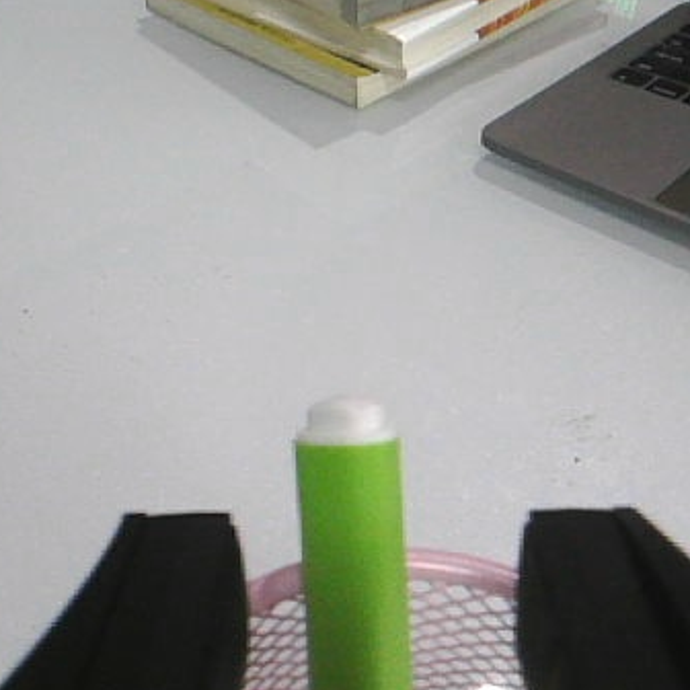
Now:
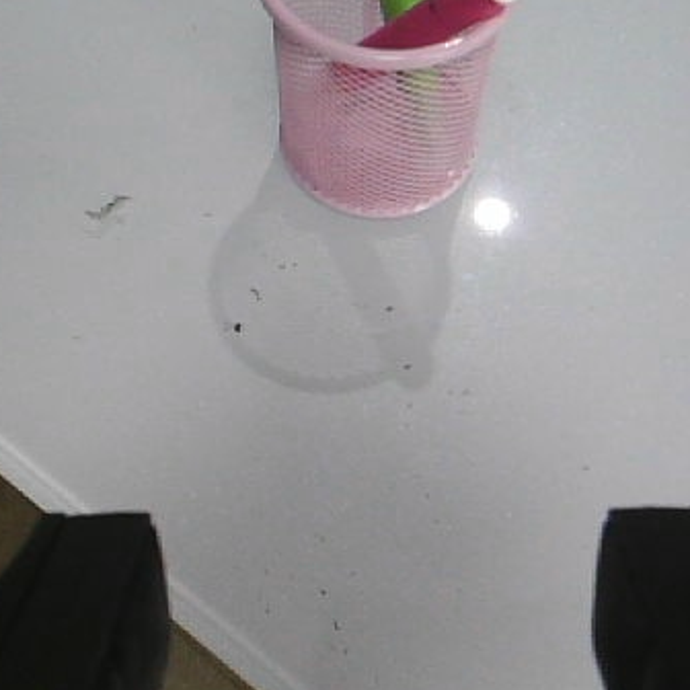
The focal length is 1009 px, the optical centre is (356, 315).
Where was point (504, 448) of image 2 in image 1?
out of view
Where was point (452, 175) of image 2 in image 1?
out of view
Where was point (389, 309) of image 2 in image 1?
out of view
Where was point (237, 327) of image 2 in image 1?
out of view
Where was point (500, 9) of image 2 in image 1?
out of view
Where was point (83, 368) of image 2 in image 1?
out of view
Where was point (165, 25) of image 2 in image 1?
out of view
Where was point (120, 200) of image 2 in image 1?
out of view
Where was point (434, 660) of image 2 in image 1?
out of view
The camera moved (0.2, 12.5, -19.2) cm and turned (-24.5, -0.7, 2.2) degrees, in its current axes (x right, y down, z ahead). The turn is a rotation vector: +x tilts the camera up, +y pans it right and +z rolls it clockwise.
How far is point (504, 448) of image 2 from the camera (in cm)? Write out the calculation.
Same point in image 1: out of view, so can't triangulate
Depth by eye ≈ 35.8 cm
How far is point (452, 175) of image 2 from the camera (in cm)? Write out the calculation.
Same point in image 1: out of view, so can't triangulate
Depth by eye ≈ 39.3 cm
